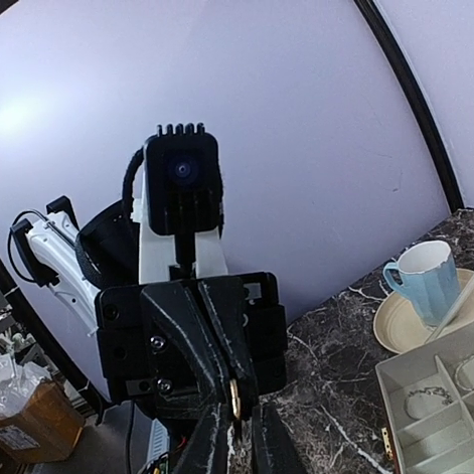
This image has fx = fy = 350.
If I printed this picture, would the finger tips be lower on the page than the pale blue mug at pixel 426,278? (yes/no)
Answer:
Yes.
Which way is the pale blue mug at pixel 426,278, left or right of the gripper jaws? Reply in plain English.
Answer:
To center on the pale blue mug at pixel 426,278, the arm must translate right.
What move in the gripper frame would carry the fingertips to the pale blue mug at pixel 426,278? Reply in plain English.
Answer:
In the gripper's own frame, the offset from the fingertips to the pale blue mug at pixel 426,278 is 246 millimeters to the right, 132 millimeters down and 287 millimeters forward.
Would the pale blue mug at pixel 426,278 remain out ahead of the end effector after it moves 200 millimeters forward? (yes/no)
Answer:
yes
